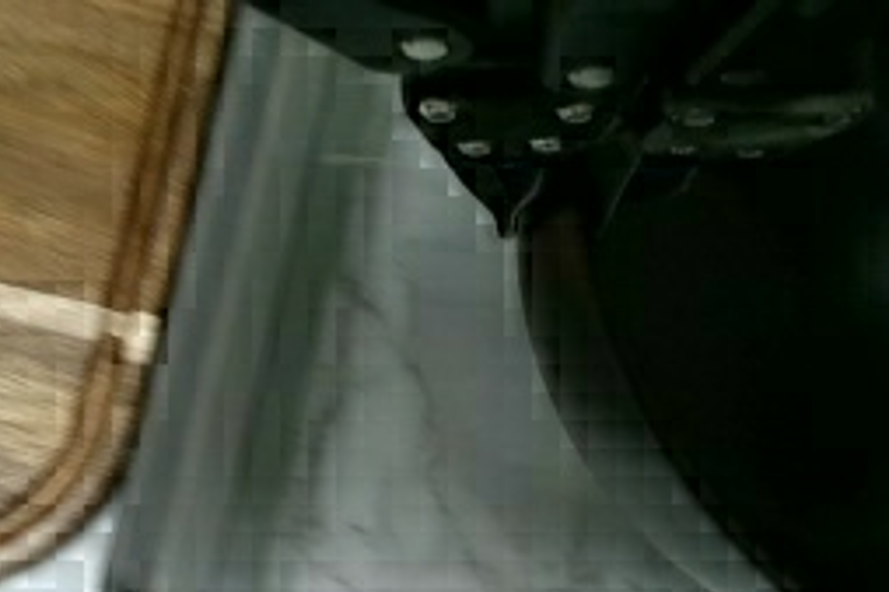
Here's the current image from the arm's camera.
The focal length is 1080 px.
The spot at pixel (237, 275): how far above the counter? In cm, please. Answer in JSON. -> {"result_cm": 2.8}
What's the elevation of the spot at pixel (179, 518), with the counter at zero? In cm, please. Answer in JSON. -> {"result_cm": 5.6}
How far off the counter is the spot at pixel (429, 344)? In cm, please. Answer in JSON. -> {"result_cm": 0.0}
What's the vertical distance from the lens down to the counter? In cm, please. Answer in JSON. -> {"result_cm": 31.3}
